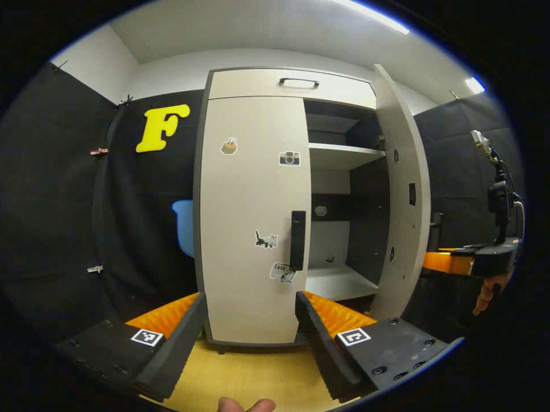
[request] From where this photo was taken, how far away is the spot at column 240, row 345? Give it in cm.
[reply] 41.6cm
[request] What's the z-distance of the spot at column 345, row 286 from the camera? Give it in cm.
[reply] 49.9cm
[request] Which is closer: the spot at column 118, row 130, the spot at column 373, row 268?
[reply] The spot at column 373, row 268
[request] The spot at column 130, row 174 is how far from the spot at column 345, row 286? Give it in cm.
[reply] 108.6cm
